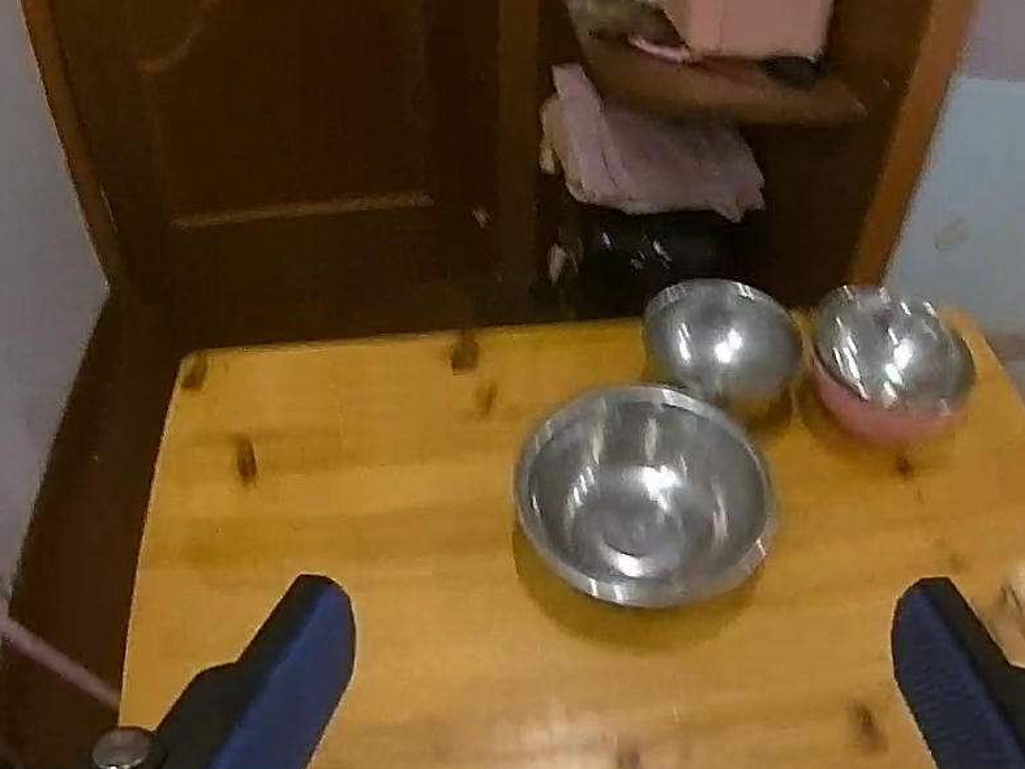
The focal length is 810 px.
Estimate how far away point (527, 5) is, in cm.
125.1
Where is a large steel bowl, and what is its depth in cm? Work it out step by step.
Location: (644, 495)
Endpoints: (515, 496), (772, 496)
Span in the image = 772 - 515 = 257 px
Actual span ≈ 15.1 cm
Distance from the camera = focal length × actual span / span in the image = 810 × 15.1 / 257 = 47.6 cm
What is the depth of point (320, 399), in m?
0.55
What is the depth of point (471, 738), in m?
0.40
